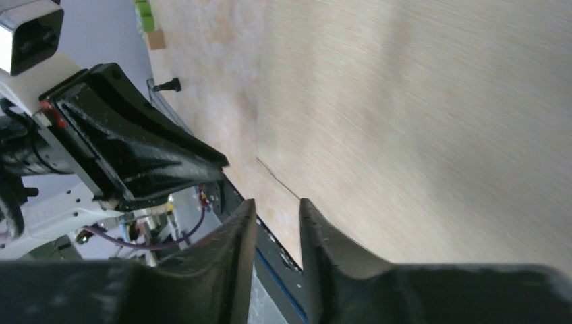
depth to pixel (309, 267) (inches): 4
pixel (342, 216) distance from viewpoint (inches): 9
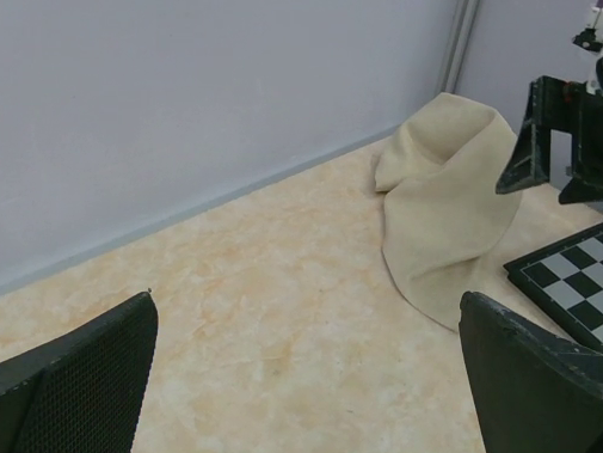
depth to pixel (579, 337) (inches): 22
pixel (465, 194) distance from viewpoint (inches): 27
